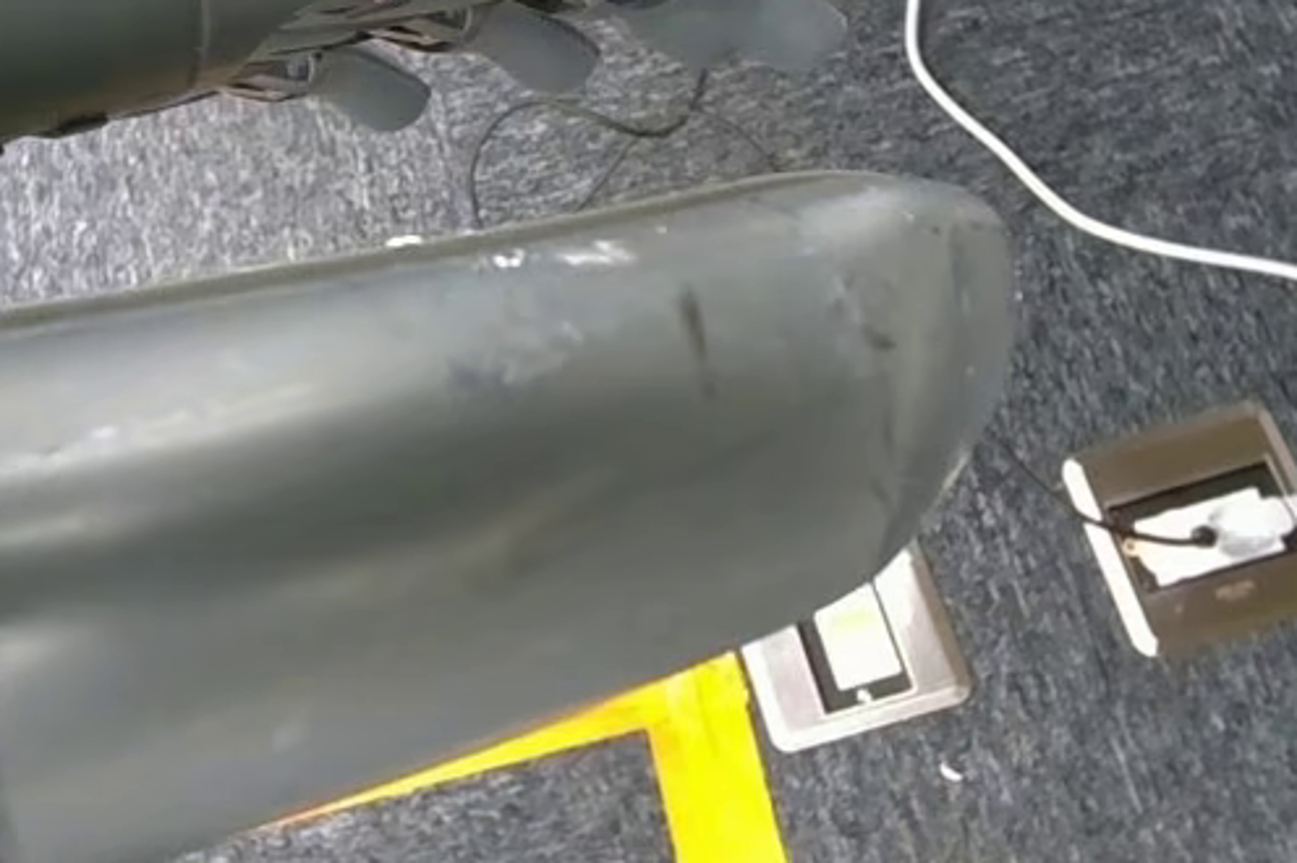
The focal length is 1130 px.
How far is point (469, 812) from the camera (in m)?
0.686
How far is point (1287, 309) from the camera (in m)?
0.659
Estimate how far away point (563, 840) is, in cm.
67.0
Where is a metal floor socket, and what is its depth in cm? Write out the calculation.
Pixel: (861, 665)
Opposite edges: (756, 697), (948, 621)
Apparent size = √((948 - 756)² + (697 - 621)²) = 206 px
Physical size ≈ 12.0 cm
Depth = focal length × physical size / apparent size = 1130 × 12.0 / 206 = 65.8 cm
